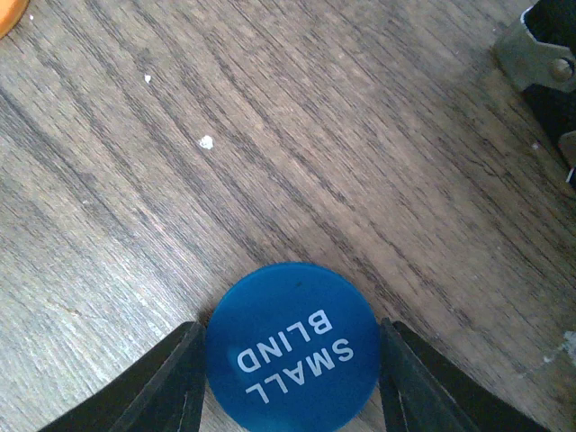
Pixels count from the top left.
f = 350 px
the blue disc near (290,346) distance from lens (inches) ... 4
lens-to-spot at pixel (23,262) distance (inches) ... 4
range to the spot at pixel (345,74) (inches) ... 4
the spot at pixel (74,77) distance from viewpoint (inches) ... 4
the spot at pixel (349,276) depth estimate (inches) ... 4
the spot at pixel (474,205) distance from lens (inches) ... 4
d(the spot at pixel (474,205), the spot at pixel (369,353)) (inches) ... 2
